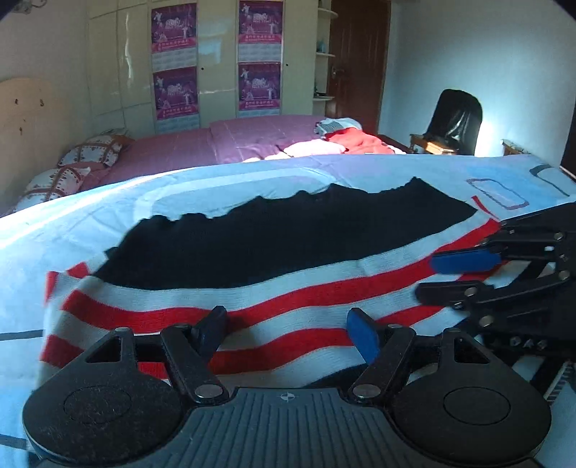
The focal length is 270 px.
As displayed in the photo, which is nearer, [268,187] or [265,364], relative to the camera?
[265,364]

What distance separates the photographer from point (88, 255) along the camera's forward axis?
18.9cm

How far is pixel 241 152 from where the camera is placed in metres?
1.09

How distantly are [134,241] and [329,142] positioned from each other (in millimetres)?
1171

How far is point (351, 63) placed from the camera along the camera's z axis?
2597 millimetres

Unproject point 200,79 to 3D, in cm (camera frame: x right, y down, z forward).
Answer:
(-75.6, -149.0, 186.8)

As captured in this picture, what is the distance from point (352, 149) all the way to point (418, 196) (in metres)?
1.02

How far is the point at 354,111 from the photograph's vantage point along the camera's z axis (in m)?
3.02

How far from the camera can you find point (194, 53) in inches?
66.60

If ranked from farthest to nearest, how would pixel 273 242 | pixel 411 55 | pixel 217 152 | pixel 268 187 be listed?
pixel 411 55
pixel 217 152
pixel 268 187
pixel 273 242

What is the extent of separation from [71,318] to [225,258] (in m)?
0.12

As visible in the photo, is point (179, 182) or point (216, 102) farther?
point (216, 102)

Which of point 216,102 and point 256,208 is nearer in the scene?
point 256,208

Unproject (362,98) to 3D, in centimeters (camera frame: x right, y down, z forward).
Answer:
(93.1, -198.1, 293.9)

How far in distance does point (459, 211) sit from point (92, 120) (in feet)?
8.43

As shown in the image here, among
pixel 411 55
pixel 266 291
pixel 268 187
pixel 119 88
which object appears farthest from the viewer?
pixel 411 55

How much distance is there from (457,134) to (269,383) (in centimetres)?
281.1

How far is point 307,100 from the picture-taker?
7.687 ft

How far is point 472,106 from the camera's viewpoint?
185.1 cm

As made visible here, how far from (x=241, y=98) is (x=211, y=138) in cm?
101.1

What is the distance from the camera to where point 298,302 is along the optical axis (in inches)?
6.52

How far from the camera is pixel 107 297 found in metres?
0.15

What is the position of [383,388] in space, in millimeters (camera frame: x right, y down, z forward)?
(26, 37, 65)
